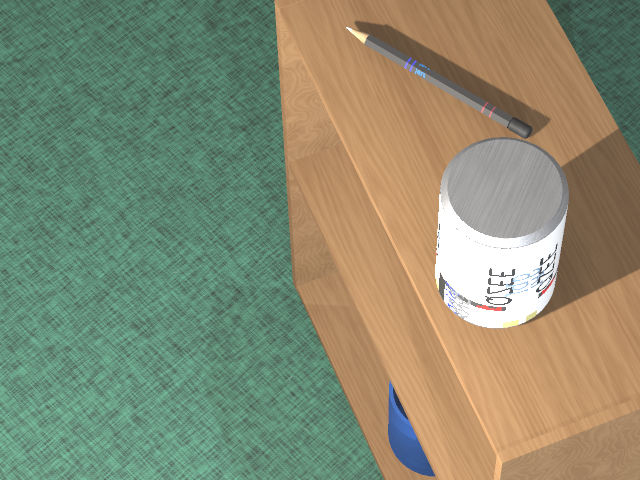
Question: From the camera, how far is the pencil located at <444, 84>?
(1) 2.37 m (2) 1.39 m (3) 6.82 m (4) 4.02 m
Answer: (2) 1.39 m

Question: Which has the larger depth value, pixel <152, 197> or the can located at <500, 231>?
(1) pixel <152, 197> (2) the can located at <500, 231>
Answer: (1) pixel <152, 197>

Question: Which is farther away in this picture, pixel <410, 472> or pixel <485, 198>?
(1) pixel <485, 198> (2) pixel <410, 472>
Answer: (2) pixel <410, 472>

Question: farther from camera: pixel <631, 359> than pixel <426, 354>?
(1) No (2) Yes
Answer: (1) No

